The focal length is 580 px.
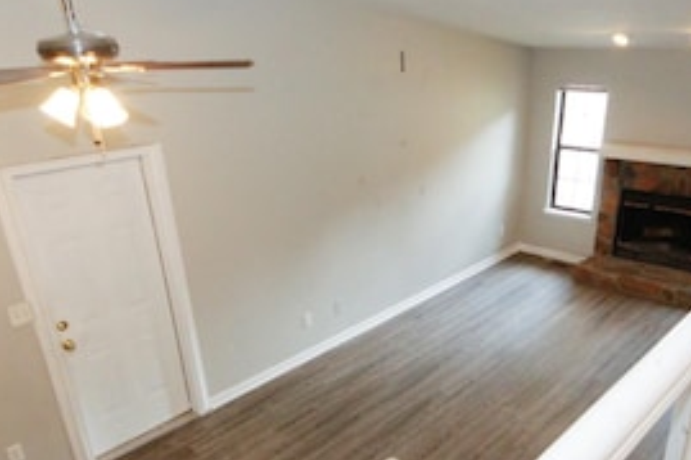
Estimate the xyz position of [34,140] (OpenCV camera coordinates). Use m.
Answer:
(-1.58, -0.42, 3.30)

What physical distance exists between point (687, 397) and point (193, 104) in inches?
135

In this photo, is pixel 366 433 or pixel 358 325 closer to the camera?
pixel 366 433

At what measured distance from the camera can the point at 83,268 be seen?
3.57 metres

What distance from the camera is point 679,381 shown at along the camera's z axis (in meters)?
0.81

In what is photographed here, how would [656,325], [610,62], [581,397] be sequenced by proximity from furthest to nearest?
[610,62]
[656,325]
[581,397]

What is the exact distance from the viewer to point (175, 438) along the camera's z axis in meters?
4.00

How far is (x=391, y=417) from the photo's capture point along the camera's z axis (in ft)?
13.5

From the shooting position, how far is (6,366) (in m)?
3.31

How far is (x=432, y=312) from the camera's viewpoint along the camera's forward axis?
5774mm

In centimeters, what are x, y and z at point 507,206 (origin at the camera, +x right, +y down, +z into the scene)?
(205, -21, 706)

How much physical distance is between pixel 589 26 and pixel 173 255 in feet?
12.3

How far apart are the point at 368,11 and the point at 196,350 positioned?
294 cm

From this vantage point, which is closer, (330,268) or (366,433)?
(366,433)

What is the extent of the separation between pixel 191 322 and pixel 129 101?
1.46 m

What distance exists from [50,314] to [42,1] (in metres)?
1.63

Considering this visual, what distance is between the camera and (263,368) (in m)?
4.63

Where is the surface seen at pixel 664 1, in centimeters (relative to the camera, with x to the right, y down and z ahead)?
(194, -133, 353)

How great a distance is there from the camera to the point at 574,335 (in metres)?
5.21

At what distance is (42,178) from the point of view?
3360 millimetres

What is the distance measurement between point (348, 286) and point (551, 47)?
12.3 ft

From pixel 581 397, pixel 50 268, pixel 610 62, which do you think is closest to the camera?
pixel 50 268

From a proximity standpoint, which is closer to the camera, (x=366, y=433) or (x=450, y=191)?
(x=366, y=433)
